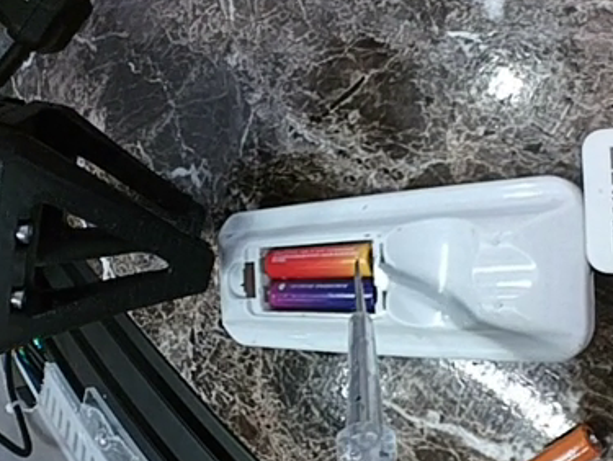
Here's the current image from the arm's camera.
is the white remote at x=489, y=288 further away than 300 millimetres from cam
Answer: no
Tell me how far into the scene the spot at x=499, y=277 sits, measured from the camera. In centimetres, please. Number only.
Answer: 13
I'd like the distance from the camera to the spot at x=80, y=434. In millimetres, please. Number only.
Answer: 309
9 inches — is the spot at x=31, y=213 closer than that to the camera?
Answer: yes
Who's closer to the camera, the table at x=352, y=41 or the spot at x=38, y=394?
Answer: table at x=352, y=41
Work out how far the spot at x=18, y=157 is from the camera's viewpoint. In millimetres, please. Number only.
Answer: 142
